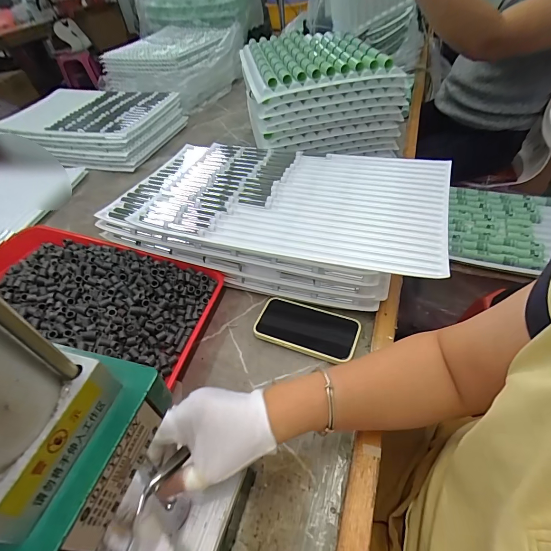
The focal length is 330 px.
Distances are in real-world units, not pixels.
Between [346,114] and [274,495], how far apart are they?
69.2 centimetres

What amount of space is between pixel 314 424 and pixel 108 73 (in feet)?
4.661

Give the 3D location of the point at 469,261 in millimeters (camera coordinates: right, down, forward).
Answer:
(478, -36, 806)

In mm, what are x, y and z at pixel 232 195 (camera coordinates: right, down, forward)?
(-78, -142, 583)

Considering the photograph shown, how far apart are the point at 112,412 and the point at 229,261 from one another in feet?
1.222

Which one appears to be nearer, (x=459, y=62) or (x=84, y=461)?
(x=84, y=461)

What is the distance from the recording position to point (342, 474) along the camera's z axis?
1.190 ft

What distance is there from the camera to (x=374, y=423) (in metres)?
0.332

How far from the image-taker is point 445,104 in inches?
39.79

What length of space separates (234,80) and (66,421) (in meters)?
1.481

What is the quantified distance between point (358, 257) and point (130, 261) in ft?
1.227

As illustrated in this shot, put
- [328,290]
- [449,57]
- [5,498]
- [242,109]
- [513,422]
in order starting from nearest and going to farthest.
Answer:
[5,498]
[513,422]
[328,290]
[242,109]
[449,57]

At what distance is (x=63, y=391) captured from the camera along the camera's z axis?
15.3 centimetres

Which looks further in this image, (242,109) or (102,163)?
(242,109)

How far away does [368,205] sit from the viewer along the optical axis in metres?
0.542

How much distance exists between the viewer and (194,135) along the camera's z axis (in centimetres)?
108.9

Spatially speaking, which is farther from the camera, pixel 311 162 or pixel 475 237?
pixel 475 237

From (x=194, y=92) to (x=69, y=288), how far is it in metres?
0.908

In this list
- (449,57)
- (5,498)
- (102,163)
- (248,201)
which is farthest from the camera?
(449,57)

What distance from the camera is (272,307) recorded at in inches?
22.28

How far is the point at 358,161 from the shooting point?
647mm

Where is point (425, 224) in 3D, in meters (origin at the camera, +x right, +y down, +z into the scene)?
(0.227, -0.077, 0.496)

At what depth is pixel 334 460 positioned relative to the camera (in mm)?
374
